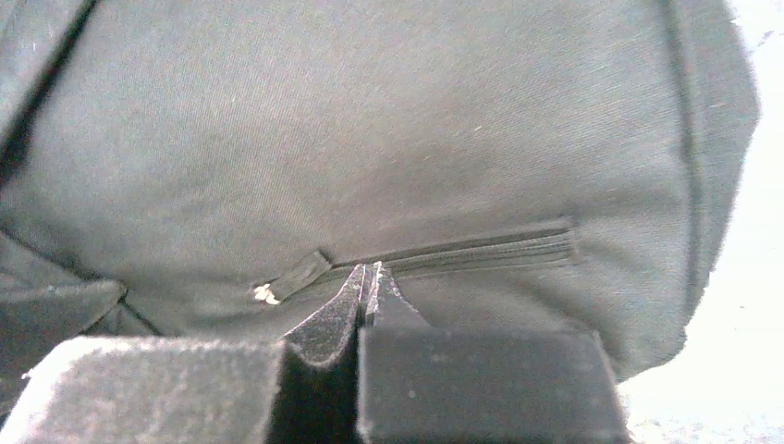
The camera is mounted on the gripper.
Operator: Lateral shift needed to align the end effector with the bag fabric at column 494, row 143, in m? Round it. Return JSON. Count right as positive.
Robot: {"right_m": 0.04}
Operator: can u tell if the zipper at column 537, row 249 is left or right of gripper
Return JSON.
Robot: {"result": "right"}
